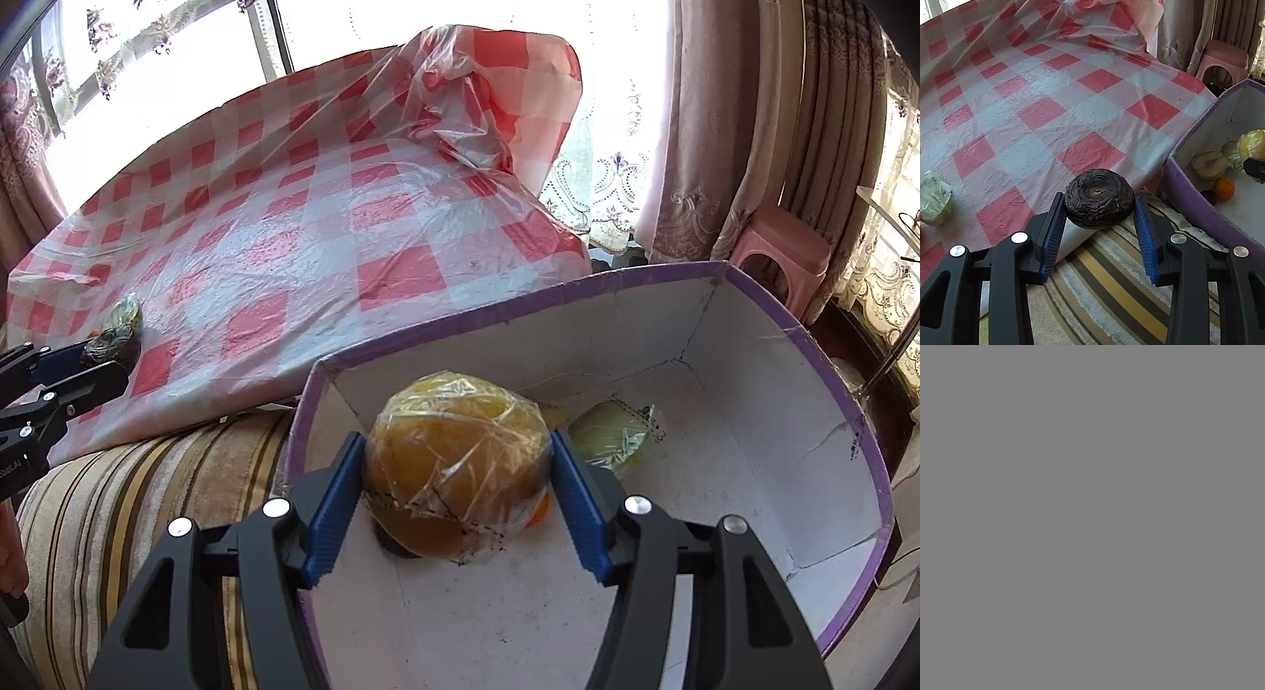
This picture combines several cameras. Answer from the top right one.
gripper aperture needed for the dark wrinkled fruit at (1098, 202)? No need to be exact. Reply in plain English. I'd put it at 4 centimeters.
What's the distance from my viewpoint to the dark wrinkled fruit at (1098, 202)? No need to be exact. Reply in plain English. Looks like 11 centimeters.
